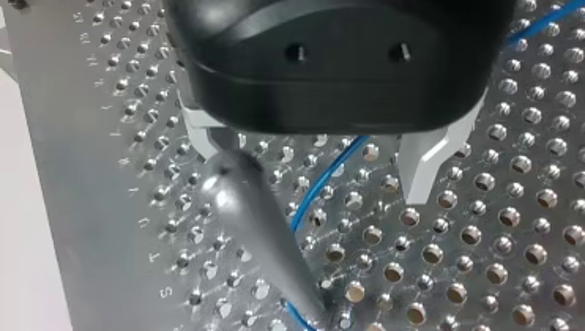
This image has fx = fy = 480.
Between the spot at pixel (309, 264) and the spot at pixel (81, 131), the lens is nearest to the spot at pixel (309, 264).
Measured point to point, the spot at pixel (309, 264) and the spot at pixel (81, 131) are 158 mm apart.
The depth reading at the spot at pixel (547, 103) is 249 mm.
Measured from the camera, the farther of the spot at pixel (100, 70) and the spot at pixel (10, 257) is the spot at pixel (100, 70).
